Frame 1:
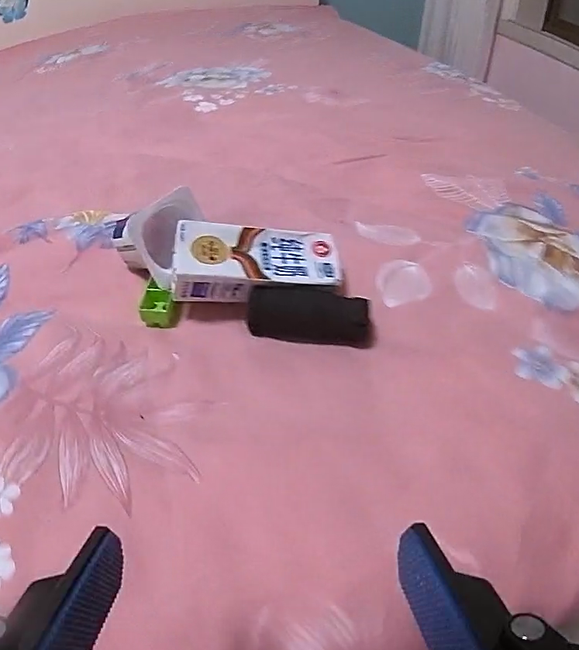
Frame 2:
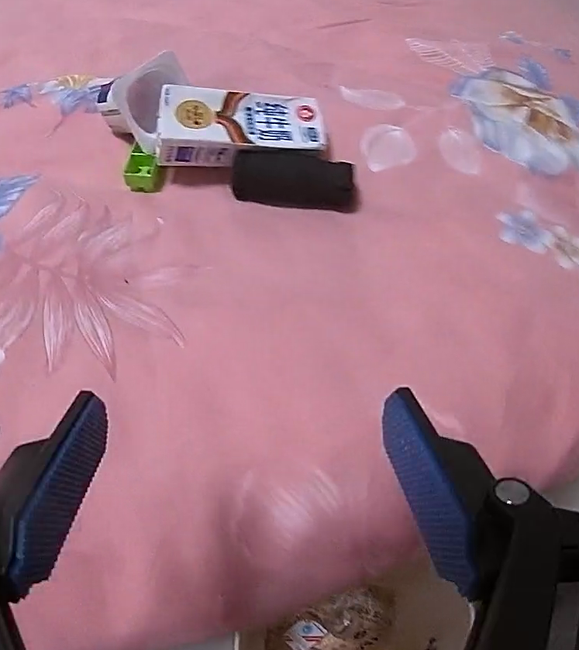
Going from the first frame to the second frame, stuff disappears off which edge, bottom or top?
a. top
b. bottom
a
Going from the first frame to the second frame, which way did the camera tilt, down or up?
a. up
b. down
b
